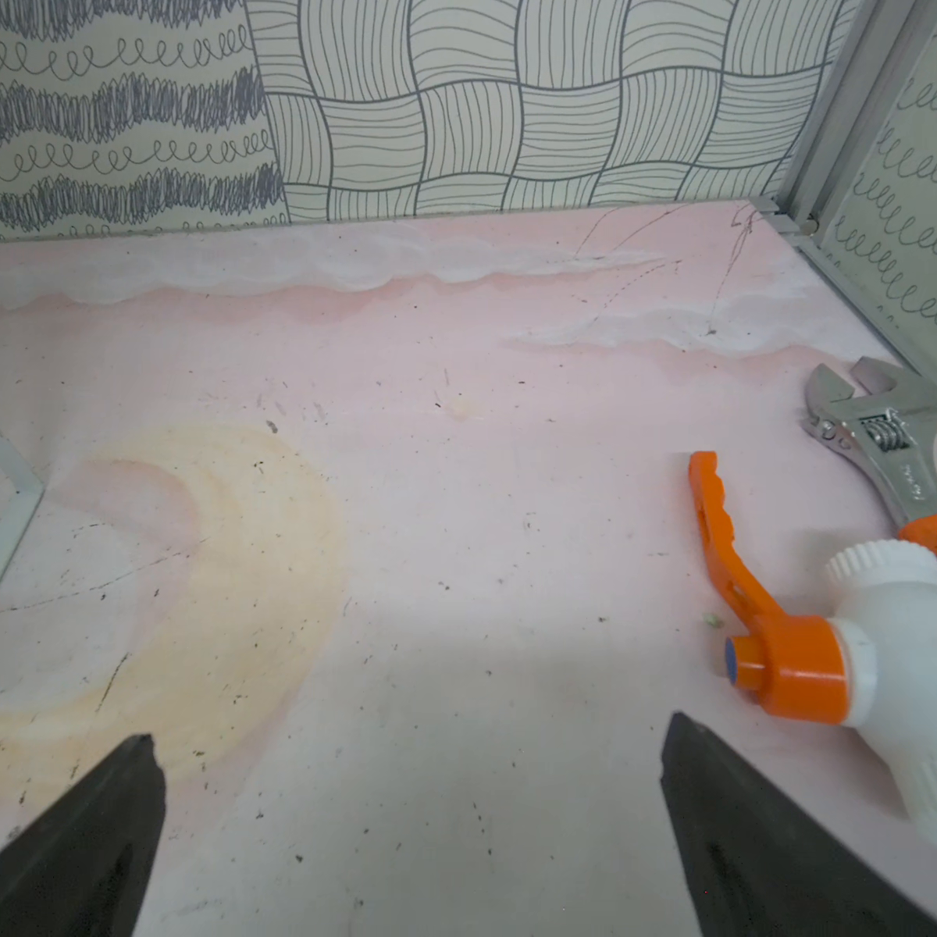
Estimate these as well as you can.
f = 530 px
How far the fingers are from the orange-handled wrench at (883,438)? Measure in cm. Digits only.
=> 23.9
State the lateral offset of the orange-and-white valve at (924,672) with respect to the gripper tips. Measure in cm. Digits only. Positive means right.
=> 13.3
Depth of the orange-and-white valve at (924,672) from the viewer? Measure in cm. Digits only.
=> 13.6
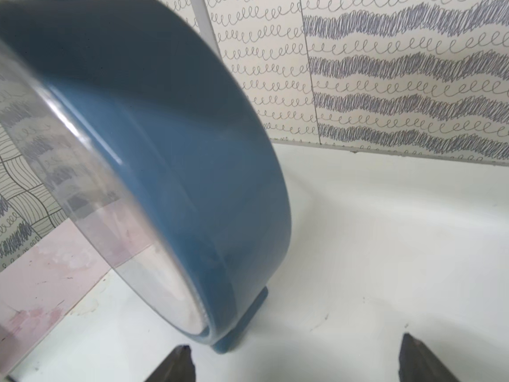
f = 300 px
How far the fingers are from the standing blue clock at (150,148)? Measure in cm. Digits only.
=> 7.3
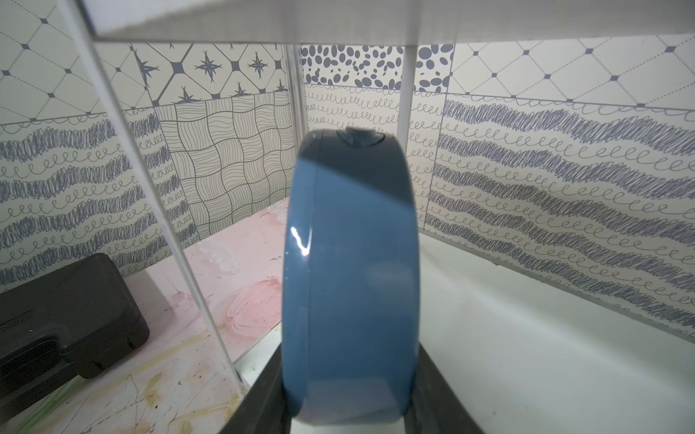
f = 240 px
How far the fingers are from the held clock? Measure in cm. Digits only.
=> 4.8
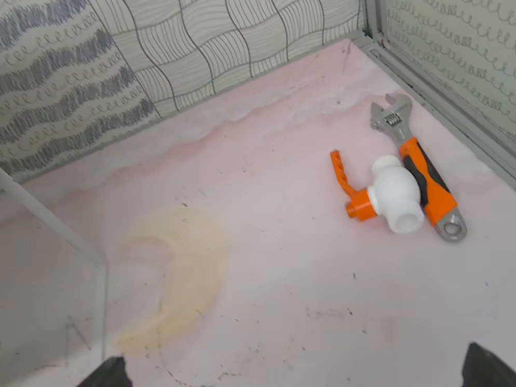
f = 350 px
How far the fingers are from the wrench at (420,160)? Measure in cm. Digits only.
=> 29.8
